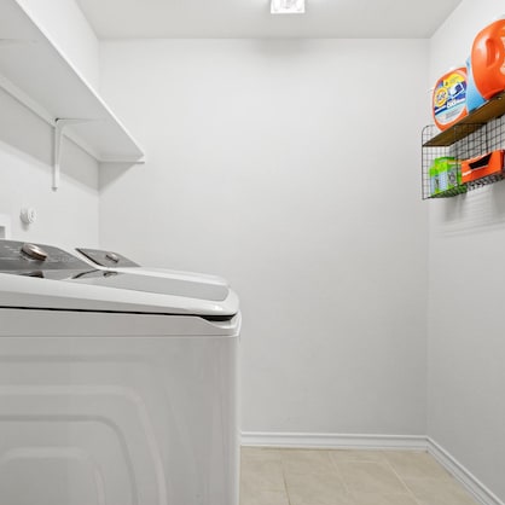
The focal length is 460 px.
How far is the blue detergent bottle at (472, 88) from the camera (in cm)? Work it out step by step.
Edges: (467, 60), (483, 105)
Actual size ≈ 19.8 cm
Size in the image = √((483 - 467)² + (105 - 60)²) = 48 px
Depth = focal length × actual size / size in the image = 460 × 19.8 / 48 = 189.8 cm
